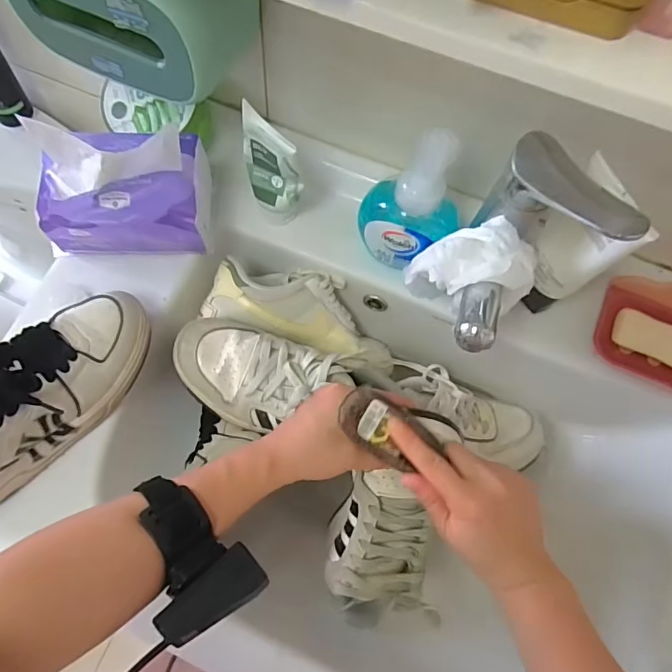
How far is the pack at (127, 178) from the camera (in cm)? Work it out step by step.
Opposite edges: (38, 186), (211, 186)
Actual size ≈ 16.5 cm
Size in the image = 211 - 38 = 173 px
Focal length ≈ 500 px
Depth = focal length * actual size / size in the image = 500 * 16.5 / 173 = 47.7 cm
